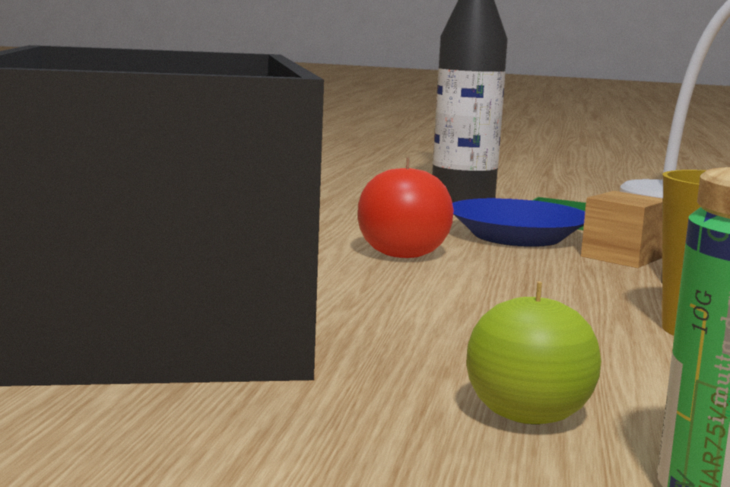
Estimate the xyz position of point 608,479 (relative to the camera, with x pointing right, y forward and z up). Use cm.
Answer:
(11.3, 44.5, -10.9)

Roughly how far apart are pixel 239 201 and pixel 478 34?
0.60m

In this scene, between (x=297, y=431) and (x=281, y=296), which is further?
(x=281, y=296)

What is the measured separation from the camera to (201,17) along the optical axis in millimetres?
4209

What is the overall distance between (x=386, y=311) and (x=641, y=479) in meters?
0.27

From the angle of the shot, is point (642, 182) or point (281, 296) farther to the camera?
point (642, 182)

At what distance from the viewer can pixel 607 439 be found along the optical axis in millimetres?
488

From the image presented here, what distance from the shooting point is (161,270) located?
0.52m

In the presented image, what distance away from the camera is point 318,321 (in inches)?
25.80

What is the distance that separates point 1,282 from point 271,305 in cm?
14.4

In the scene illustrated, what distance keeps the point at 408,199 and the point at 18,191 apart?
36.9cm

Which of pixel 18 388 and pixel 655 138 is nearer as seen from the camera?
pixel 18 388

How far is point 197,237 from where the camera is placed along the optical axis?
51.9 centimetres

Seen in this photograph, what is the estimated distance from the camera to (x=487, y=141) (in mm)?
1083

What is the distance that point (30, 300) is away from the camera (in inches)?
20.18

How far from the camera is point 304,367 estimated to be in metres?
0.55

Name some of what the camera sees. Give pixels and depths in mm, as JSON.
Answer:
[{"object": "plate", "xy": [518, 217], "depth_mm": 988}]

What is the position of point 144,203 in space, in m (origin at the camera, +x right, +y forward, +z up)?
(-0.117, 0.510, 0.021)
